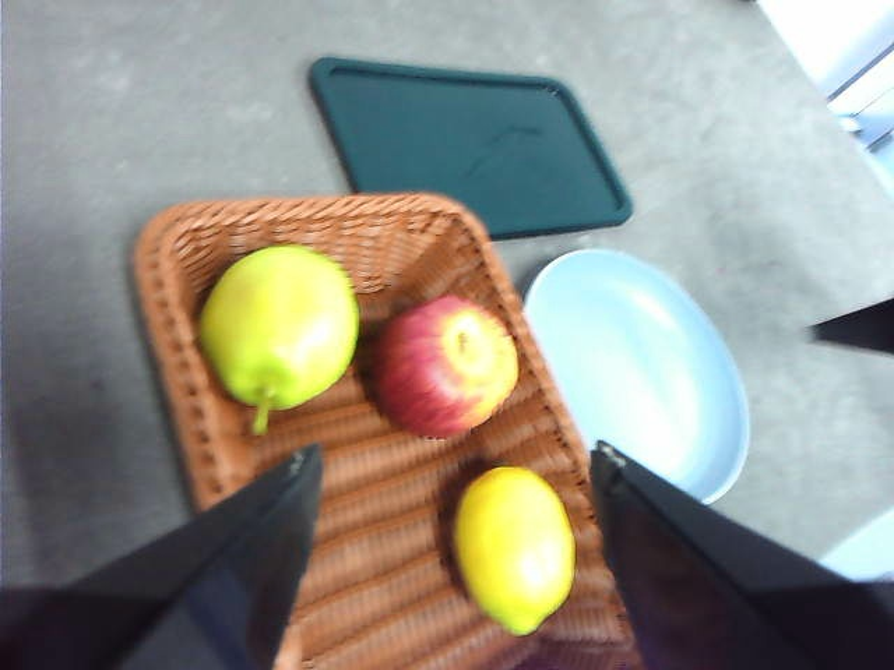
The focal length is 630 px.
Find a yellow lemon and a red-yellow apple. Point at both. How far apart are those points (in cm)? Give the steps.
Yellow lemon: pixel (516, 549), depth ≈ 29.9 cm
Red-yellow apple: pixel (444, 366), depth ≈ 31.2 cm
Gap in the image plane ≈ 9.2 cm
Depth gap = 31.2 - 29.9 = 1.3 cm
Total distance = sqrt(gap in the image plane^2 + depth gap^2) = sqrt(9.2^2 + 1.3^2) = 9.3 cm
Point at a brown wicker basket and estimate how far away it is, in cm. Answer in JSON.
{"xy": [175, 251], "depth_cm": 29.5}
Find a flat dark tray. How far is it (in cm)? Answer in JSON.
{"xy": [468, 140], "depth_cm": 51.7}
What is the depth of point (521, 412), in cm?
36.1
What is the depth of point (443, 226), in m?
0.388
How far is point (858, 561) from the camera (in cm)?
50.6
